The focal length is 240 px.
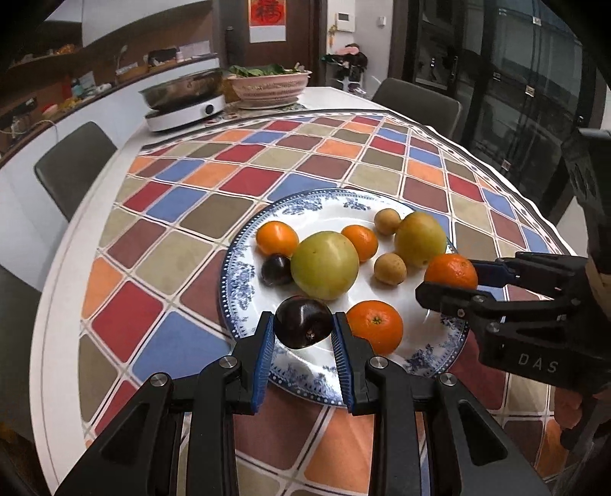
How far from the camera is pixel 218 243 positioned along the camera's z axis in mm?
225

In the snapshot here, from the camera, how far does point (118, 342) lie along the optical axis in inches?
5.91

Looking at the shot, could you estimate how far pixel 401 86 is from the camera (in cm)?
62.4

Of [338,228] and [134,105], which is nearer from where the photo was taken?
[338,228]

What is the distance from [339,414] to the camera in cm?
12.8

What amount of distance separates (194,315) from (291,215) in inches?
5.28

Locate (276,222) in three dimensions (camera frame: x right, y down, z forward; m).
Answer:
(-0.022, -0.031, 0.198)

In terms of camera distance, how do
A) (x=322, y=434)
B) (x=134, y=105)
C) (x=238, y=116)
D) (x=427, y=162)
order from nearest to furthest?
(x=322, y=434) < (x=427, y=162) < (x=238, y=116) < (x=134, y=105)

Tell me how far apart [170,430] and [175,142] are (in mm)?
562

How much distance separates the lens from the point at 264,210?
0.773ft

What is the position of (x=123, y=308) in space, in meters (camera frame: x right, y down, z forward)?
(-0.170, 0.047, 0.173)

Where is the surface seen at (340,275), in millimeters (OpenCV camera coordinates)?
(25, 11, 156)

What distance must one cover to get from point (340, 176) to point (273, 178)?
93 mm

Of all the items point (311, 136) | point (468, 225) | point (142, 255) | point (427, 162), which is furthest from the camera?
point (311, 136)

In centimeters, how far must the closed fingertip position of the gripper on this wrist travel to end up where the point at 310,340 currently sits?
2.0

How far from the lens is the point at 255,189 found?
0.939 feet

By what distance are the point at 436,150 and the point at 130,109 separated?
1.866 m

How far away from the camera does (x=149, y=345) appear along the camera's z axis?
153 millimetres

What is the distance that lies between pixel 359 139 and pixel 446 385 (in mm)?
450

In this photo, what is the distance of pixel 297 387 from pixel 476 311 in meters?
0.111

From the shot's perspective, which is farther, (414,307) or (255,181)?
(255,181)

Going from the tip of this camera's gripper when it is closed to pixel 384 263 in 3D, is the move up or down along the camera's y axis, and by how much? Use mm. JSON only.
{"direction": "up", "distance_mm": 32}

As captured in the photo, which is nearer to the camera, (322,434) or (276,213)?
(322,434)

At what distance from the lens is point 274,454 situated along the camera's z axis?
0.360 feet

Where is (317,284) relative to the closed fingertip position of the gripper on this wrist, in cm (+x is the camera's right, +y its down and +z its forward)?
(1.0, -1.8, 2.4)

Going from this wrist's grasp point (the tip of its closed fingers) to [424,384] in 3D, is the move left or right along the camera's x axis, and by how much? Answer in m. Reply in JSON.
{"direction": "right", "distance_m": 0.044}

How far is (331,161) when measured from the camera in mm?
336
